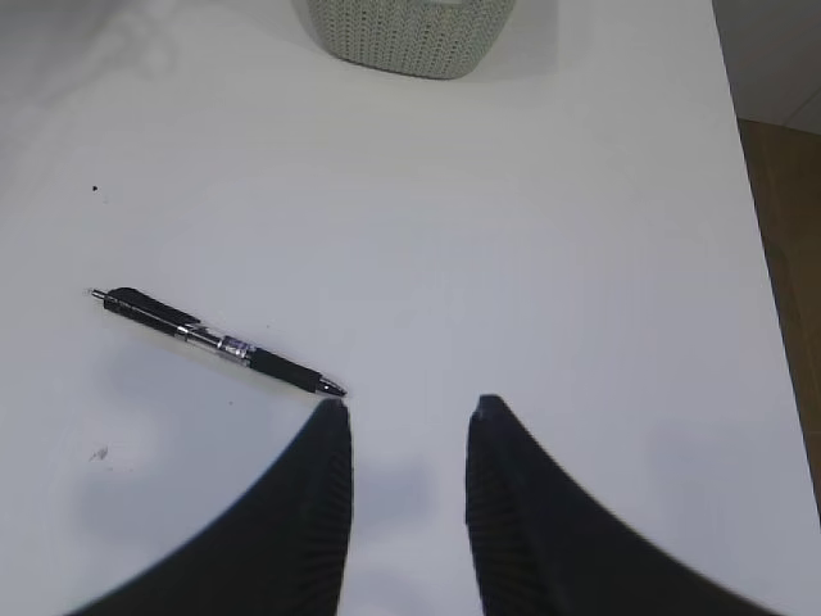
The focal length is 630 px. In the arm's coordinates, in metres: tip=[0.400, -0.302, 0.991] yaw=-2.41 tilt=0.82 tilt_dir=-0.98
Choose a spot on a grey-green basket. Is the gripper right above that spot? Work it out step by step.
Grey-green basket: at (404, 32)
Where the gripper would land: (332, 492)
Error right in the picture ≈ 0.037 m
Error up in the picture ≈ 0.289 m
Picture right, in the arm's axes = (cos(yaw), sin(yaw)) = (cos(-2.41), sin(-2.41)) = (-0.744, -0.668)
Picture up, in the arm's axes = (-sin(yaw), cos(yaw)) = (0.668, -0.744)
Move = error right × picture right + error up × picture up = 0.037 × (-0.744, -0.668) + 0.289 × (0.668, -0.744) = (0.166, -0.240) m
Target = tip + move = (0.400, -0.302) + (0.166, -0.240) = (0.566, -0.542) m
Length of the move = √(0.166² + (-0.240)²) = 0.292 m
Lined up (within 0.02 m)? 0.292 ≥ 0.02, so no
